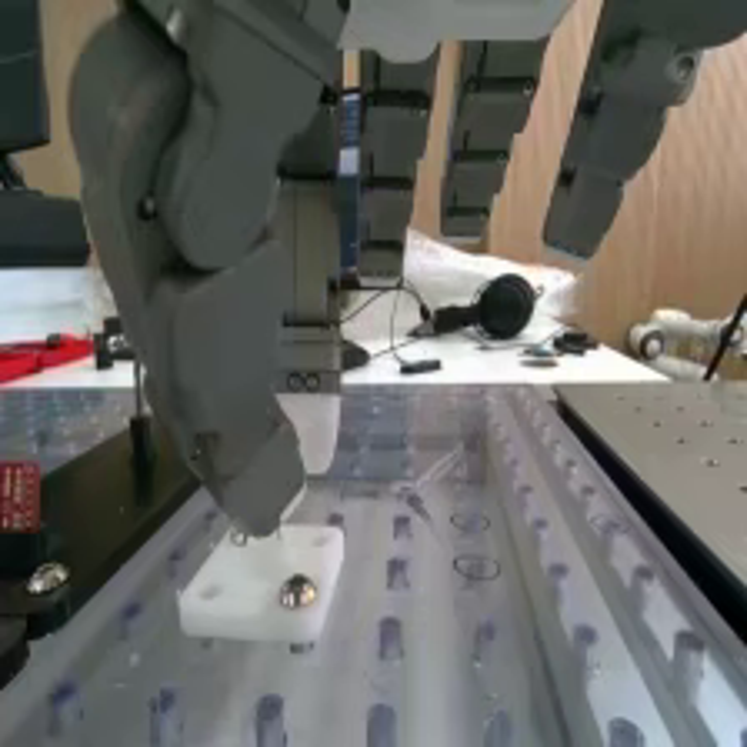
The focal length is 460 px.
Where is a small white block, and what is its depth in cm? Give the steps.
Position in the image: (235, 595)
Edges: (188, 585), (335, 585)
Size in pixels = 335 − 188 = 147 px
Real size ≈ 4.1 cm
Depth = focal length × real size / size in pixels = 460 × 4.1 / 147 = 12.8 cm
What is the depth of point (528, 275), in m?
1.03
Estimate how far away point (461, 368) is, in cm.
71.2
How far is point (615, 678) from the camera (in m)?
0.10
